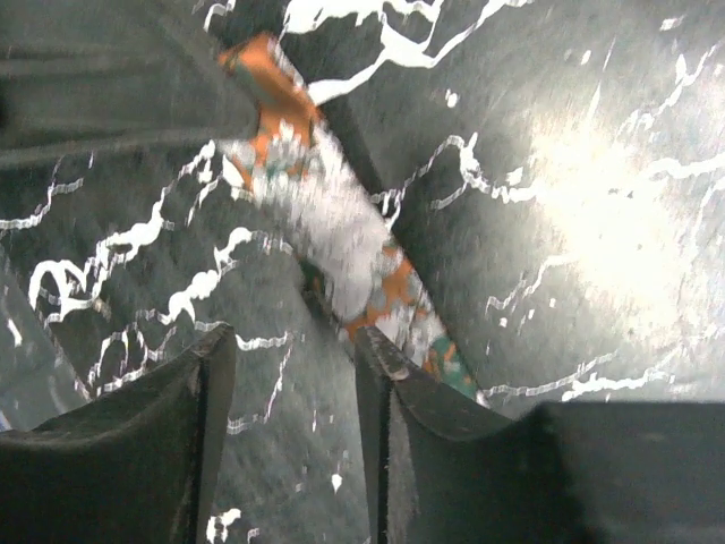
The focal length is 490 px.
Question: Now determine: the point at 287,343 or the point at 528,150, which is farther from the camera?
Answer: The point at 287,343.

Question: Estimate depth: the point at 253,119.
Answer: 0.147 meters.

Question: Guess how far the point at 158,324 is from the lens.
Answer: 0.207 meters.

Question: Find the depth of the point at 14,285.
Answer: 0.226 meters.

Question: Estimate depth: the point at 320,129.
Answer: 0.154 meters.

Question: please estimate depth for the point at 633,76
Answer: 0.150 meters.

